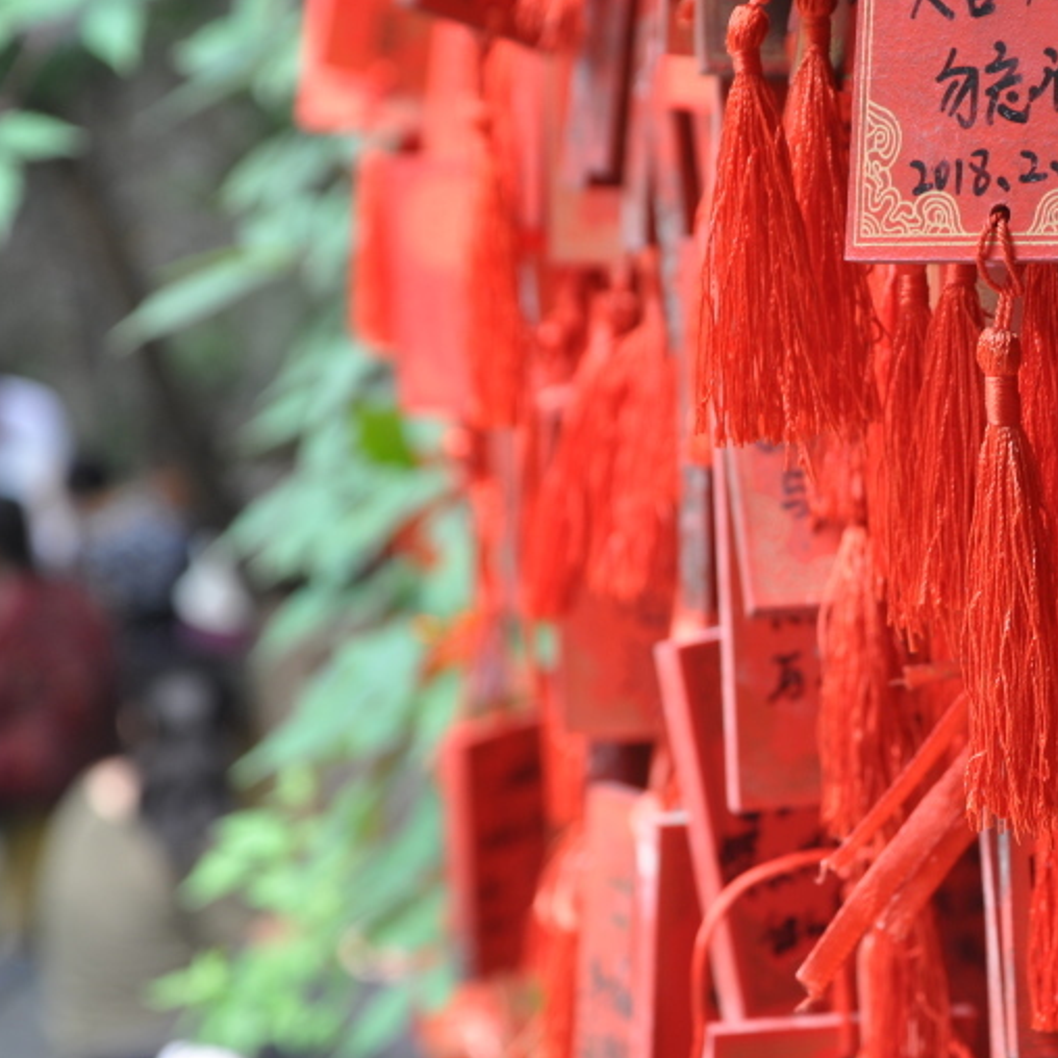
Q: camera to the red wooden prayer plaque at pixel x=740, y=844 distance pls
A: Depth: 28.5 inches.
